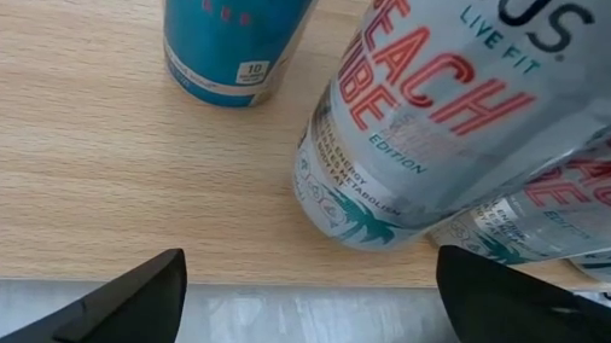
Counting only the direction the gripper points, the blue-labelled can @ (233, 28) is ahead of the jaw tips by 1.4 in.
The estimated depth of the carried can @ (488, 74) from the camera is 2.5 in.
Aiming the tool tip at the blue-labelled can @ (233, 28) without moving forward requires 0.9 in to the left and 2.5 in up.
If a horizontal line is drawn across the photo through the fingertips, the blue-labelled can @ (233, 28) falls above it.
